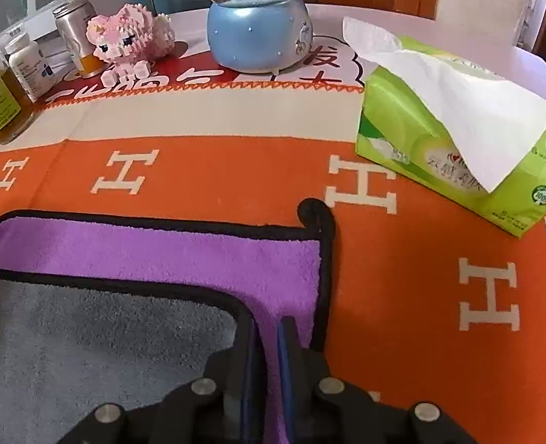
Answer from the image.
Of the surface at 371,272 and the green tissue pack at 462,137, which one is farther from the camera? the surface at 371,272
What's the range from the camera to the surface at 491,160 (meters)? ~0.122m
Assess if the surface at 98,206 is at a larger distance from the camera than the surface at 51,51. nope
